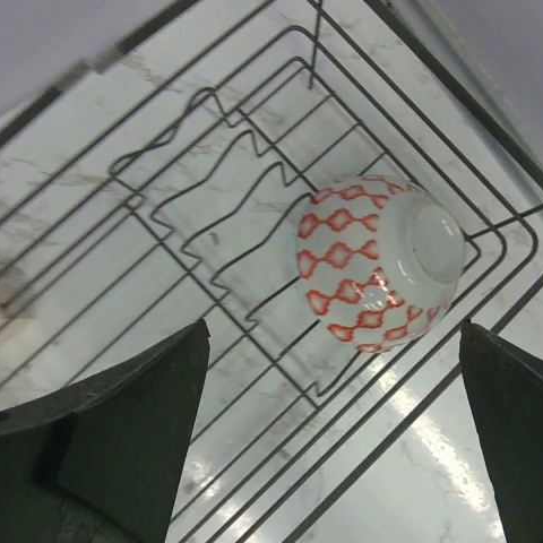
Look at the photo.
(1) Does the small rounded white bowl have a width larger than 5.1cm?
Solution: Yep
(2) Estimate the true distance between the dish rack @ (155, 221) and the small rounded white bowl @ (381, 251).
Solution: It comes to 19.6cm.
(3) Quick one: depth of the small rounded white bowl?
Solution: It's roughly 24.0cm from the lens.
